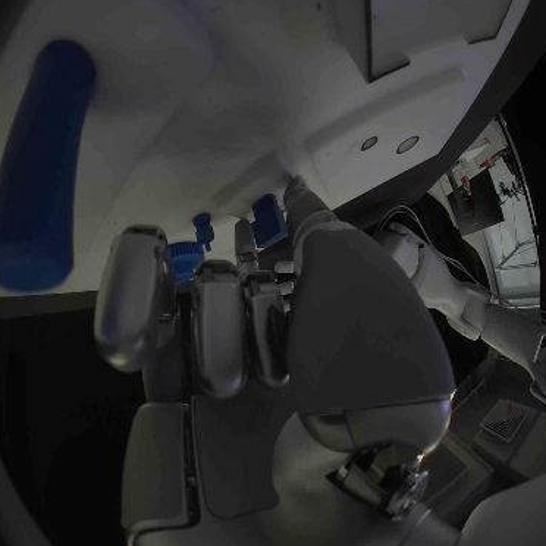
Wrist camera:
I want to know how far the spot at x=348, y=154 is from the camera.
0.121 meters
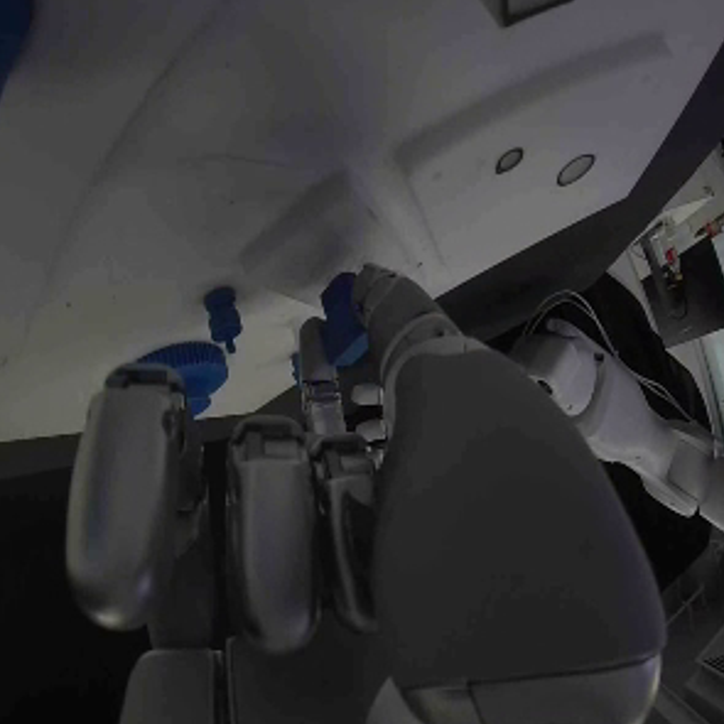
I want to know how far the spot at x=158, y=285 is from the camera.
0.114 meters
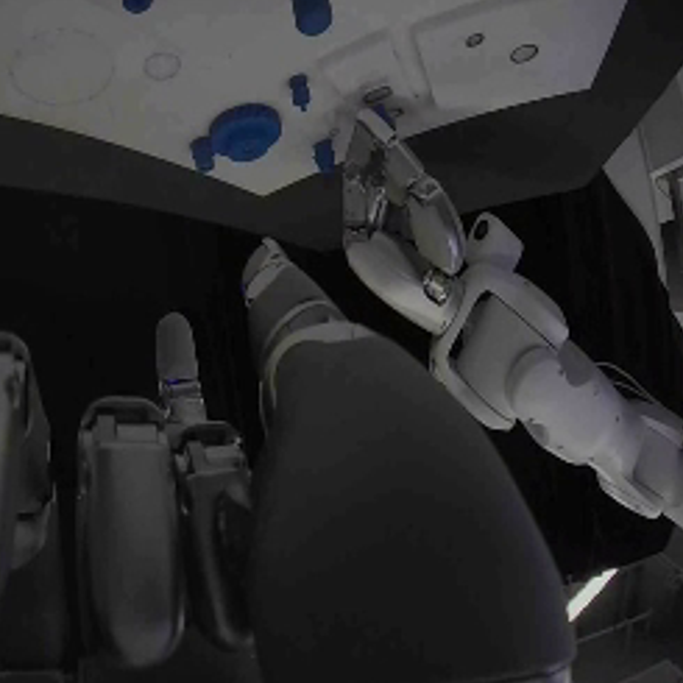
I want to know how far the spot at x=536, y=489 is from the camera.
1.221 meters
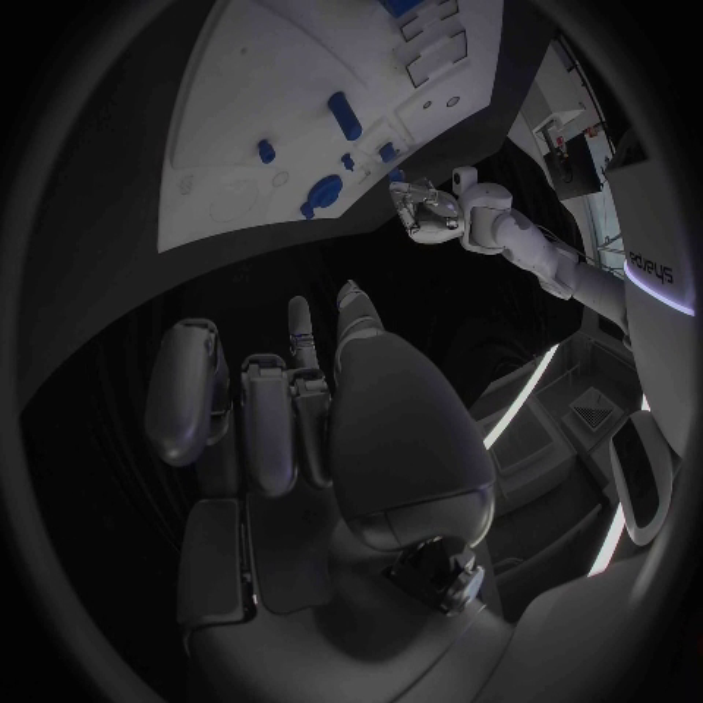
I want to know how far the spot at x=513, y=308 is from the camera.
1.004 meters
